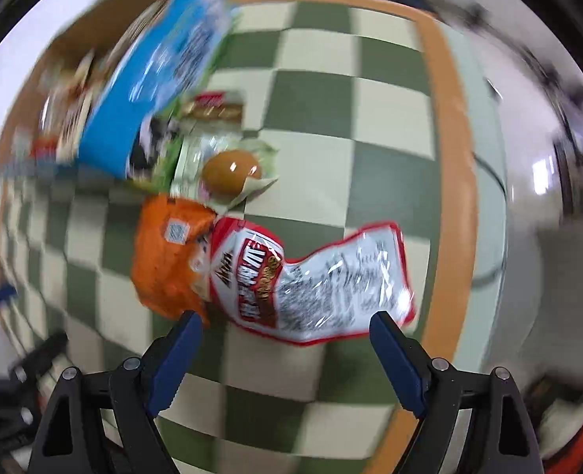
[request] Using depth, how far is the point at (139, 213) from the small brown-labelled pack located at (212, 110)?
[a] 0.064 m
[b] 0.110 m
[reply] b
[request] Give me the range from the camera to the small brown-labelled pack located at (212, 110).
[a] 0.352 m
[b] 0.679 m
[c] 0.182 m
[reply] c
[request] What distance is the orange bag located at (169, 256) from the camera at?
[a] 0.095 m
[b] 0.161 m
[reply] b
